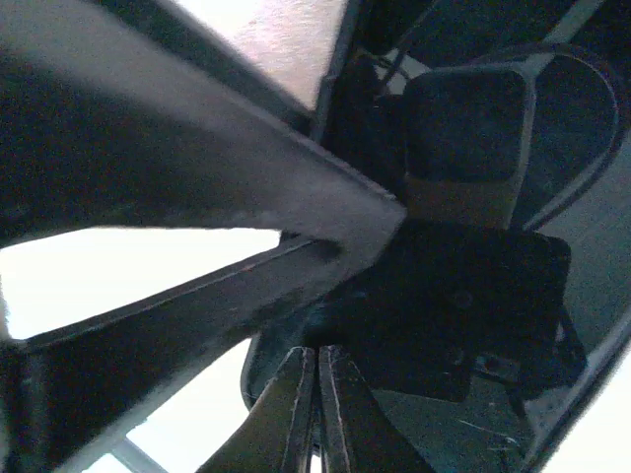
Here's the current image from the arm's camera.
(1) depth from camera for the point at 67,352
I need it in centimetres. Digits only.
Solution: 4.9
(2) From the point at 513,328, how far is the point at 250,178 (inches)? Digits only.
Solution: 2.9
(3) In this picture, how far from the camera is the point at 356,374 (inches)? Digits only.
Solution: 3.0
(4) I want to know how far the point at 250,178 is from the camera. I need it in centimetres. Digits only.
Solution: 4.0
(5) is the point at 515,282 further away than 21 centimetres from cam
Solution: Nope
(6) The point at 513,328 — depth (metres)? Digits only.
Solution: 0.087
